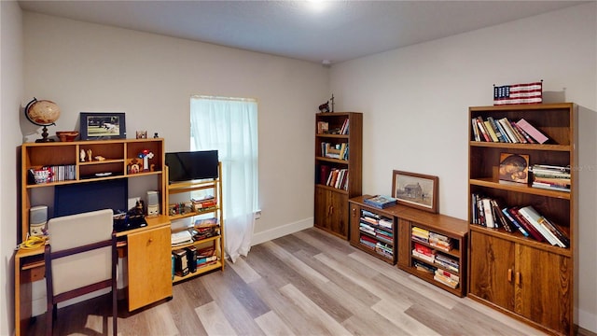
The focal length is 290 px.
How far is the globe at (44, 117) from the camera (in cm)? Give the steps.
Endpoints: (42, 99), (42, 142)
Actual span ~ 33.7 cm
Span in the image = 142 - 99 = 43 px
Distance = focal length * actual span / span in the image = 290 * 33.7 / 43 = 227.3 cm
